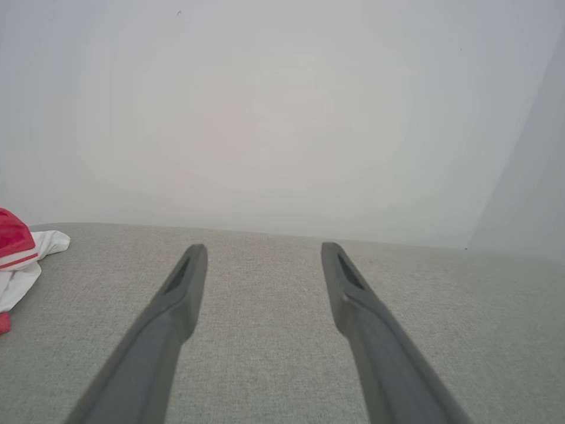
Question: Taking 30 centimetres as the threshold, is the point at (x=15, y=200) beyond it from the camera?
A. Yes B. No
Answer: A

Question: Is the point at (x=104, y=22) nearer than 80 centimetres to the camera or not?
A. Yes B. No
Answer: A

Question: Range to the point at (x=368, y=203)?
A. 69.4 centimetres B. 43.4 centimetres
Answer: A

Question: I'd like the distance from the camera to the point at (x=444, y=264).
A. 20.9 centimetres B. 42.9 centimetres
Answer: B

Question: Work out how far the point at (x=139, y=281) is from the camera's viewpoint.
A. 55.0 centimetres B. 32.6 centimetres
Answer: B

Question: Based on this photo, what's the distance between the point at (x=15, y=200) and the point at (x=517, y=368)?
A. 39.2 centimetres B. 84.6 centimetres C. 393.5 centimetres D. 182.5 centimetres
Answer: B

